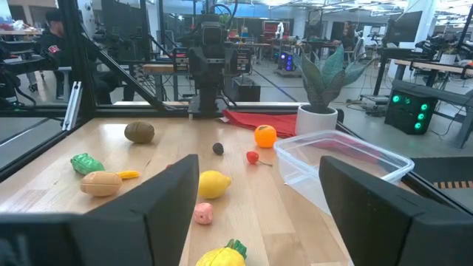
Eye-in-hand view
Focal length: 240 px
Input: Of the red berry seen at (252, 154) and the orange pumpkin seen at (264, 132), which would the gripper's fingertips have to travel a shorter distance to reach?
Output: red berry
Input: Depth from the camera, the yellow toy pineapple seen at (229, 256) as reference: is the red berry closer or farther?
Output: farther
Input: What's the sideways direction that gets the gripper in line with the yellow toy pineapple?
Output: left
